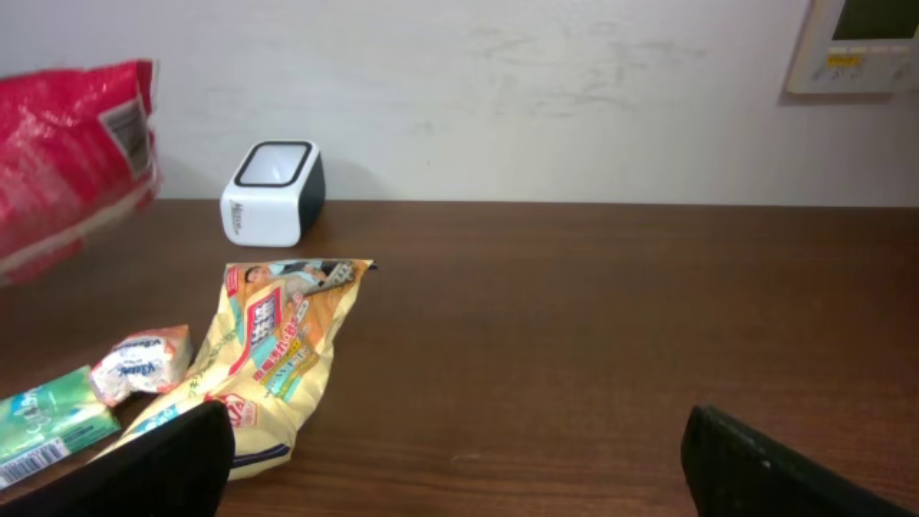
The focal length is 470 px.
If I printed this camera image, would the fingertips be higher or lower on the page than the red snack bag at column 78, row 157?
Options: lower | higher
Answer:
lower
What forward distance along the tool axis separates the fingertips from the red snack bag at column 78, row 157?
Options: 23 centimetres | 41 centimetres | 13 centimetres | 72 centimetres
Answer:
13 centimetres
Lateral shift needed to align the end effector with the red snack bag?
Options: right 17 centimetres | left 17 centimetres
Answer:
left 17 centimetres
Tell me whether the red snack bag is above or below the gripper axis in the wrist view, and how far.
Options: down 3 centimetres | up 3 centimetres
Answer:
up 3 centimetres
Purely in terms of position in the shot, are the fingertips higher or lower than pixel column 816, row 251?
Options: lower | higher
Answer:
lower
